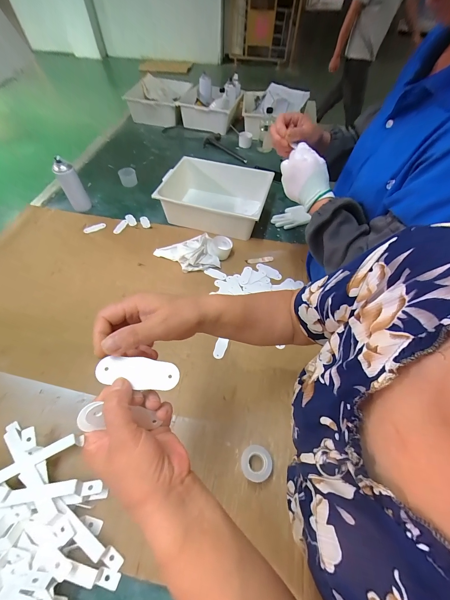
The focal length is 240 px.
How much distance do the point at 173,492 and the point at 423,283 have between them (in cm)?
25.1

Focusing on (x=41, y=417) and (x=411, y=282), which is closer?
(x=411, y=282)

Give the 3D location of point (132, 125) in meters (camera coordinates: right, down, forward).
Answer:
(-0.510, -0.961, 1.348)

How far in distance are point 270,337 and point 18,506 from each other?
49.8cm

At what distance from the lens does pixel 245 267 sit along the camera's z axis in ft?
2.615

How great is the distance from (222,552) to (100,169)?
1.313 meters

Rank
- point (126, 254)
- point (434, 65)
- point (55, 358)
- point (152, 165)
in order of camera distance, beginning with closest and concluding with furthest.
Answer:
point (434, 65) → point (55, 358) → point (126, 254) → point (152, 165)

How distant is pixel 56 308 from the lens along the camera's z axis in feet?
2.275

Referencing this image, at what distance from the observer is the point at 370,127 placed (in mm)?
487

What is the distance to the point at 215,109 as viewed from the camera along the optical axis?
125.2cm

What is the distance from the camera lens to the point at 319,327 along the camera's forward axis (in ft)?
1.034

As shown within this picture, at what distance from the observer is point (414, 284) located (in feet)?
0.620

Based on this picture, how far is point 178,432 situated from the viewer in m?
0.524

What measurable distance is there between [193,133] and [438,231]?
1505 millimetres

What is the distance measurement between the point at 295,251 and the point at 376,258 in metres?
0.638

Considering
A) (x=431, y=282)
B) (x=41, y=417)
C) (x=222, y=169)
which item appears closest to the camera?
(x=431, y=282)

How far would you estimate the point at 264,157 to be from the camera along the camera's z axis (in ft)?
4.130

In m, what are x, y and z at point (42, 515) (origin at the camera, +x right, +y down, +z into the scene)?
(-0.300, 0.355, 0.402)

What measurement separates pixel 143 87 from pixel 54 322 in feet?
5.203

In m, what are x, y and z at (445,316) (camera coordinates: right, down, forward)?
(0.152, 0.012, 0.168)

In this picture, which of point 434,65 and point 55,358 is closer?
point 434,65

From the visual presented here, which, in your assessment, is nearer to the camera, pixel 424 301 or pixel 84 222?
pixel 424 301

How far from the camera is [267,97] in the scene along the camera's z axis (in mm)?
1329
